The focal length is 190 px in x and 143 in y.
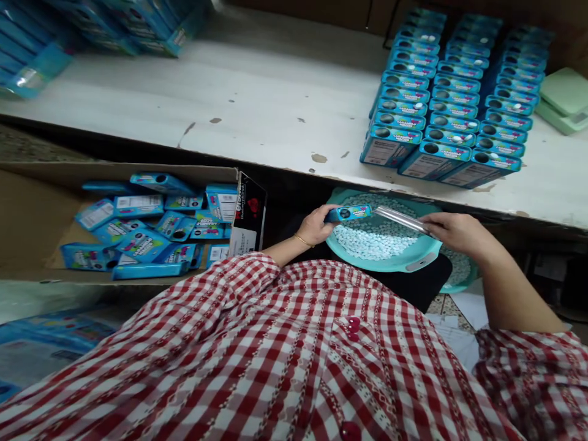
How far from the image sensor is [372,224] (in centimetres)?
54.1

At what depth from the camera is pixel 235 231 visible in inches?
16.04

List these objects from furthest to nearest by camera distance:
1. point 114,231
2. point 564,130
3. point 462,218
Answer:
point 114,231 → point 564,130 → point 462,218

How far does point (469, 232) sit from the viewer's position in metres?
0.214

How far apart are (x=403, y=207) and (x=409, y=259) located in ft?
0.682

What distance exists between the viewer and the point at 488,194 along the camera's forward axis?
0.316 meters

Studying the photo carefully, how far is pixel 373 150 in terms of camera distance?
0.318 meters

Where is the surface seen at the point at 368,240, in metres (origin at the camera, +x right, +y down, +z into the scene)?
(0.216, 0.078, 0.528)

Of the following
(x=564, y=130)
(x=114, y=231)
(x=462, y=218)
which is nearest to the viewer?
(x=462, y=218)

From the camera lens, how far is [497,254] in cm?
19.5

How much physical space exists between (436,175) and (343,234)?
1.016 feet

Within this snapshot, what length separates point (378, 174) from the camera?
1.178ft

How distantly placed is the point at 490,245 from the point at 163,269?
1.867 ft

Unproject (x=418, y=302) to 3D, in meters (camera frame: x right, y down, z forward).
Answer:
(0.299, 0.265, 0.415)

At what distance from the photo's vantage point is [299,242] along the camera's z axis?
371mm

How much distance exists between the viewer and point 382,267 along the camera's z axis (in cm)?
42.6

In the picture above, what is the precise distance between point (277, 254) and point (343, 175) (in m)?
0.237

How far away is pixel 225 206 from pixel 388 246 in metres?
0.453

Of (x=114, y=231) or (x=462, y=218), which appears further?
(x=114, y=231)

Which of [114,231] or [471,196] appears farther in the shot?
[114,231]

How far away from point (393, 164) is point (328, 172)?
0.129m

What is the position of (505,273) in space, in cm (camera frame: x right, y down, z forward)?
(25.6, 8.6, 18.6)
